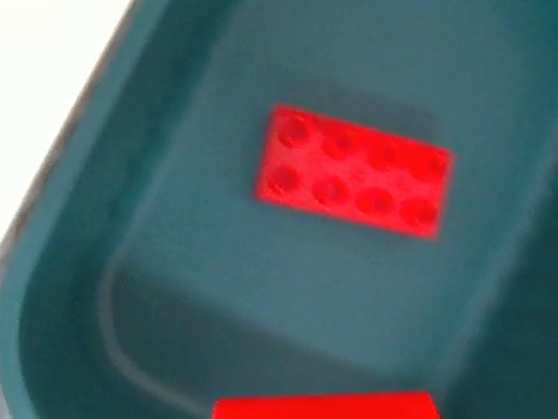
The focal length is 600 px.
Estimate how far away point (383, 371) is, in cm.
22.8
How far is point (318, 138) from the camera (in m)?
0.196
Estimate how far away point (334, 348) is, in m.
0.223
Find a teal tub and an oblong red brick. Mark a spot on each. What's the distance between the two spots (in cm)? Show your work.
Teal tub: at (528, 79), depth ≈ 23.4 cm
Oblong red brick: at (354, 173), depth ≈ 20.0 cm
Difference across the image ≈ 8.2 cm
Depth difference = 23.4 - 20.0 = 3.4 cm
Straight-line distance = √(difference across the image² + depth difference²) = √(8.2² + 3.4²) = 8.9 cm
